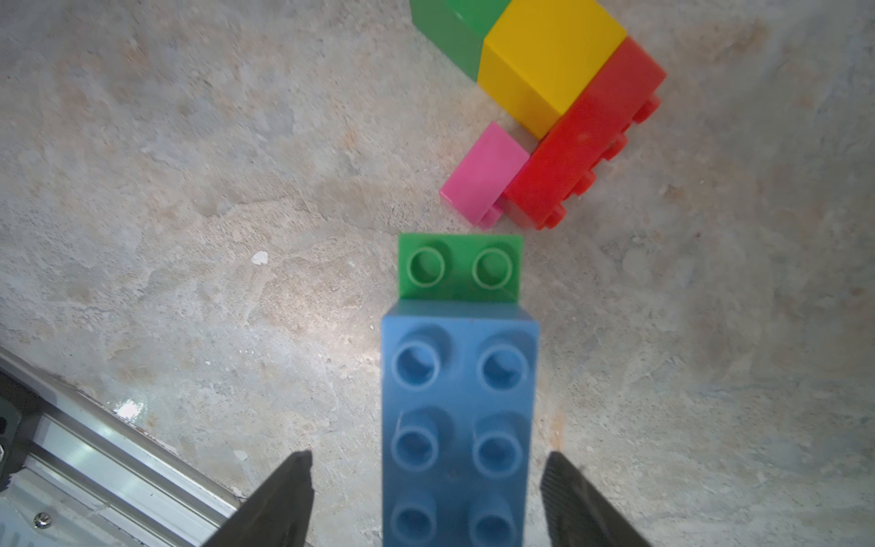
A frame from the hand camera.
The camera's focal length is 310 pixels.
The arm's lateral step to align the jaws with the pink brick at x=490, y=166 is 0.024 m to the right.
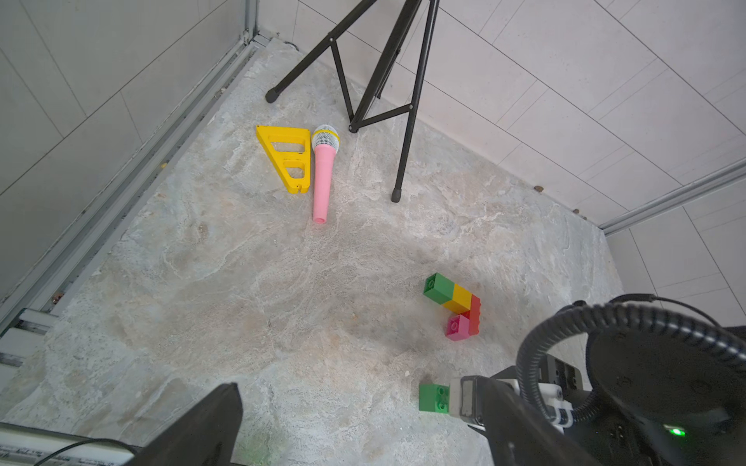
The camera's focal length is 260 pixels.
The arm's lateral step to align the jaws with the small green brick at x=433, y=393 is 0.095 m to the right.
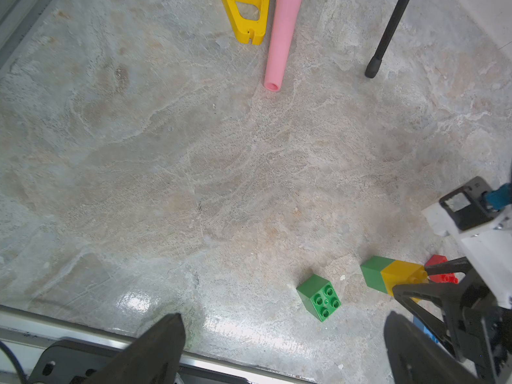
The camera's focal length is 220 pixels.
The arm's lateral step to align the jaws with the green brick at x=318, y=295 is 0.038 m to the right.
